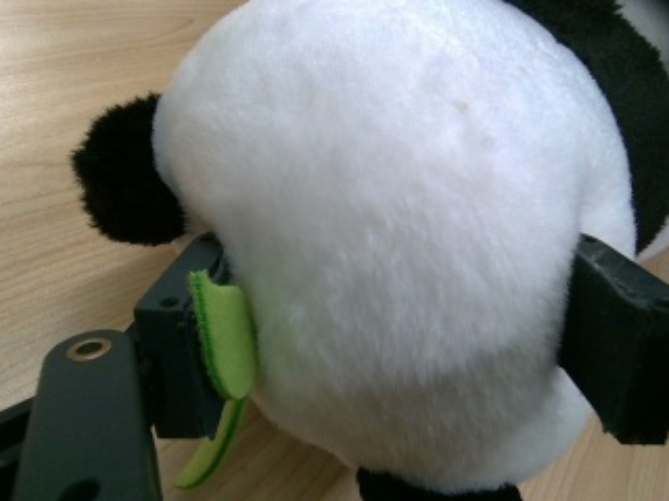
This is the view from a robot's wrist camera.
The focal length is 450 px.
[request] How far from the camera would you say pixel [667, 412] is in cm? Number only.
[reply] 6.8
[request] What's the range from the camera to pixel [109, 320] in cm? Number only.
[reply] 13.4
[request] So is pixel [320, 385] further from the camera than 20 cm, would you say?
[reply] Nope.
[request] What is the direct line distance between pixel [312, 274] and pixel [389, 291] in cm? Number only.
[reply] 1.3
[request] what depth is pixel [312, 274] at
In cm, please. Number only.
[reply] 7.4
[request] Roughly how far is pixel [82, 63] from pixel [109, 320] in the actual scene in cm? Number only.
[reply] 12.0
[request] Report the depth value at pixel [283, 132]. In cm, please. Number only.
[reply] 7.8
[request] Which sits closer to the camera, pixel [82, 63] or pixel [389, 291], in this frame?
[reply] pixel [389, 291]
